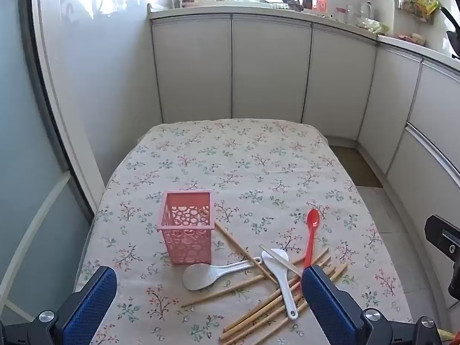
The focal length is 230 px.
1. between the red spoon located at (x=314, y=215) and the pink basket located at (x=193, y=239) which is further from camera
red spoon
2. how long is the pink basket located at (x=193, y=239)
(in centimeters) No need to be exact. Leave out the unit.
12
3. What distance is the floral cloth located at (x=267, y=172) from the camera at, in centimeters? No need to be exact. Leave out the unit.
56
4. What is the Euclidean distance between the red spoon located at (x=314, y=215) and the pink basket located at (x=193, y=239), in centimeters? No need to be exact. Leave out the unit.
26
